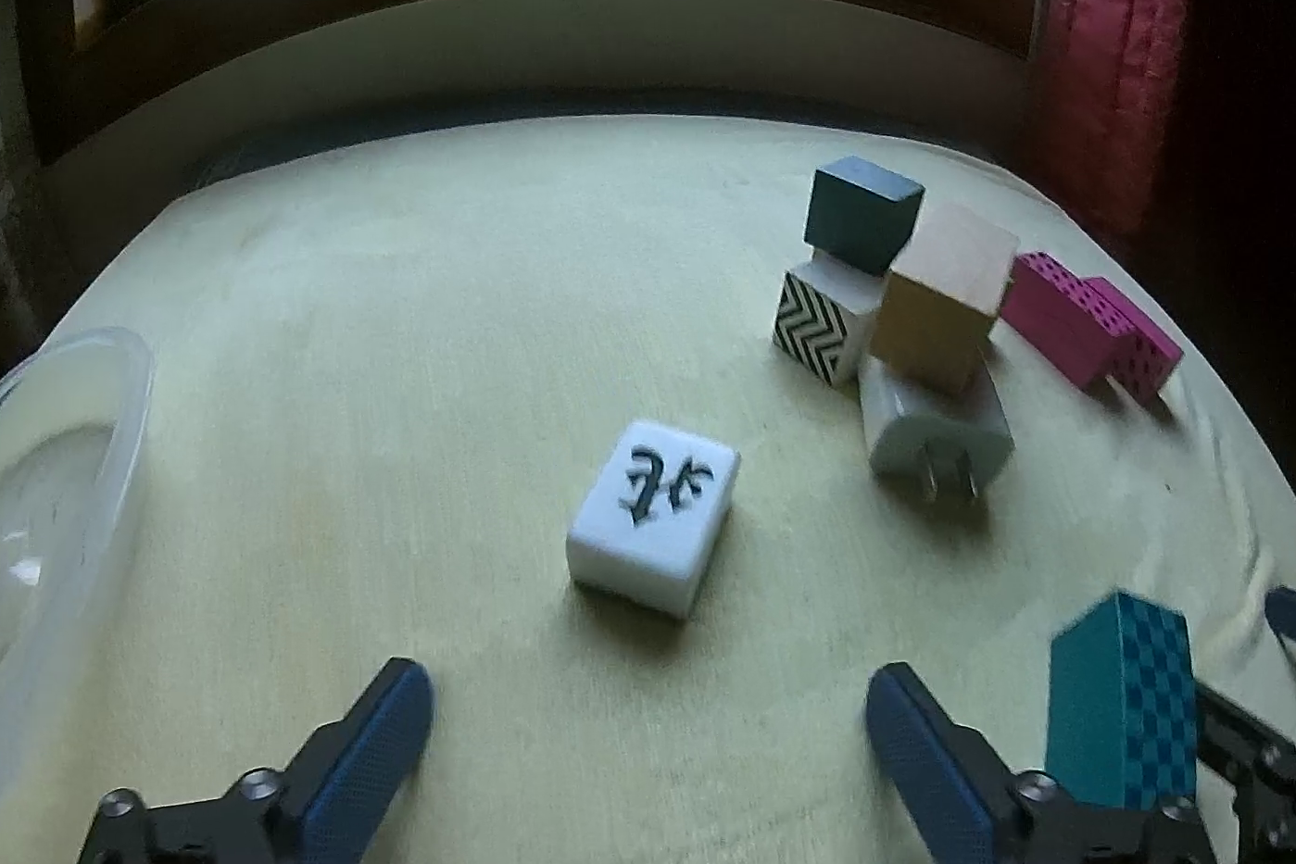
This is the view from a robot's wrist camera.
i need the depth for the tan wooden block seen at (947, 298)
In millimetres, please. That's 111 millimetres.
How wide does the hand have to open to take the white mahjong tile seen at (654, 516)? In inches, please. I'd estimate 1.1 inches.
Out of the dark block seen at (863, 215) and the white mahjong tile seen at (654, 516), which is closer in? Should be the white mahjong tile.
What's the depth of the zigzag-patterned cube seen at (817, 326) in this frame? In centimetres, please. It's 16.1 centimetres away.
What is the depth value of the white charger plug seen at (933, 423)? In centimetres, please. Around 12.8 centimetres.
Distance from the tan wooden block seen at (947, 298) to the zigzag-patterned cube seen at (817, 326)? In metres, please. I get 0.053 metres.
